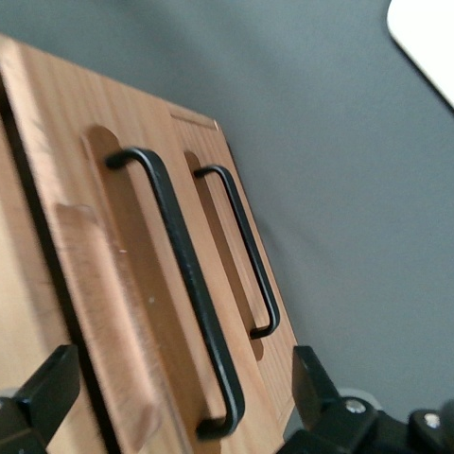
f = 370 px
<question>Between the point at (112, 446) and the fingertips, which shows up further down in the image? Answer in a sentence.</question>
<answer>In the image, the point at (112, 446) appears further down.</answer>
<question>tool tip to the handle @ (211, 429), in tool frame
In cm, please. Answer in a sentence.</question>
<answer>Using the gripper's own axes, the move from the fingertips to the handle @ (211, 429) is 1.3 centimetres right, 6.1 centimetres down and 3.3 centimetres forward.</answer>
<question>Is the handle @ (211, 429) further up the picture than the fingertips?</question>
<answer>No.</answer>
